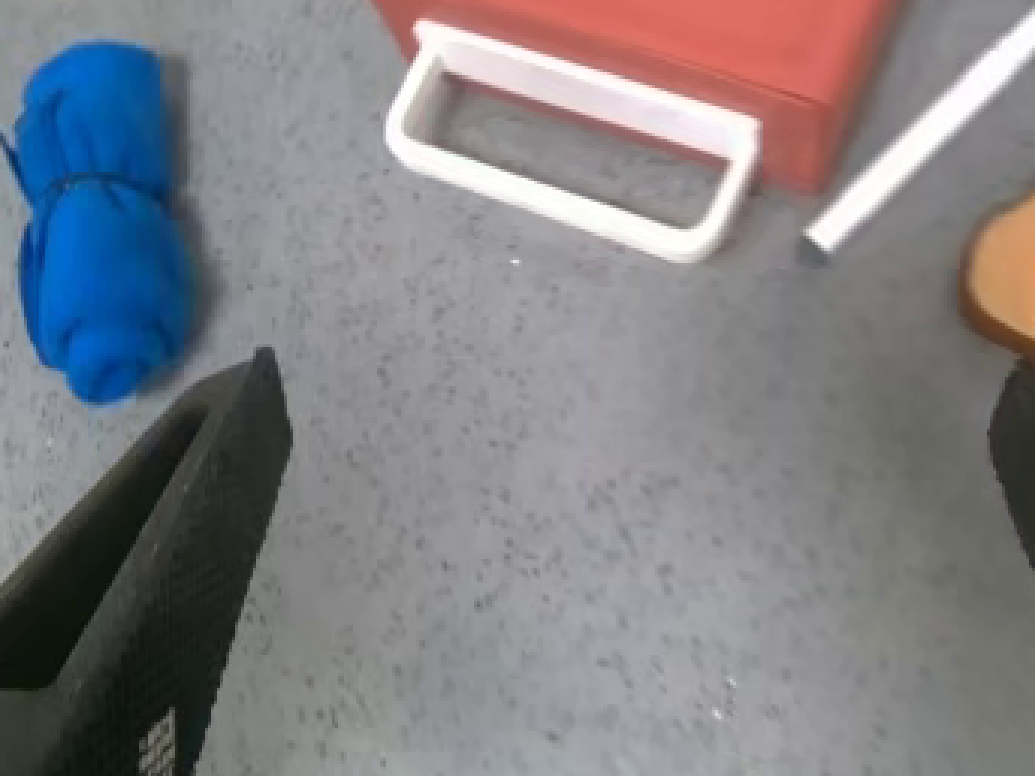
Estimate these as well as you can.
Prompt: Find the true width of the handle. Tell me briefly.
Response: My estimate is 5.8cm.

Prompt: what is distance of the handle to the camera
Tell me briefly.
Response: It's 39.0cm away.

